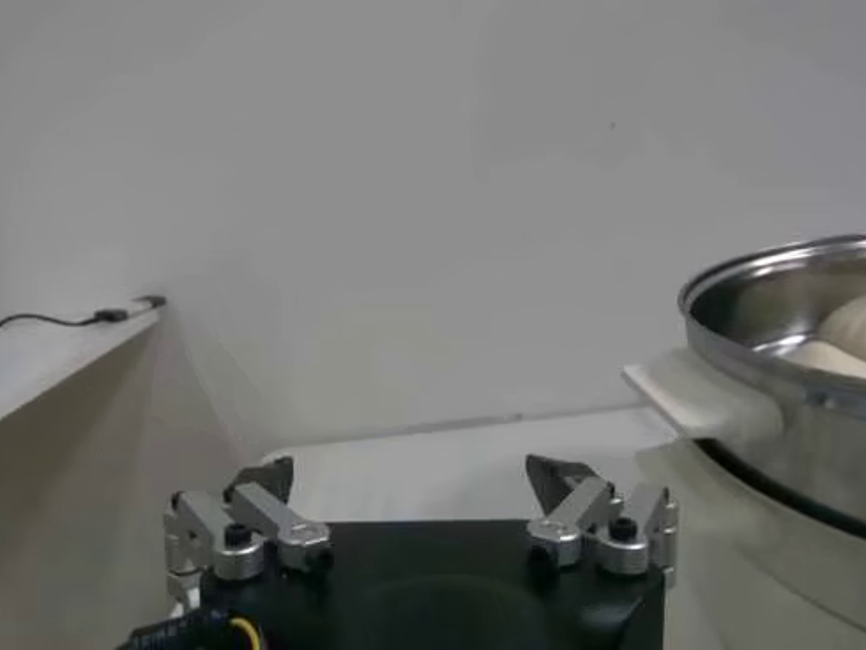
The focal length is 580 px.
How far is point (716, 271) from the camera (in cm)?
40.3
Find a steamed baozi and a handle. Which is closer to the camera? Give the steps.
Steamed baozi: pixel (819, 350), depth: about 31.4 cm
Handle: pixel (713, 407), depth: about 28.1 cm
Compare the depths: 28.1 < 31.4
Closer to the camera: handle
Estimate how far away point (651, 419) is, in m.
0.65
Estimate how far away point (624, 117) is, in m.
0.60
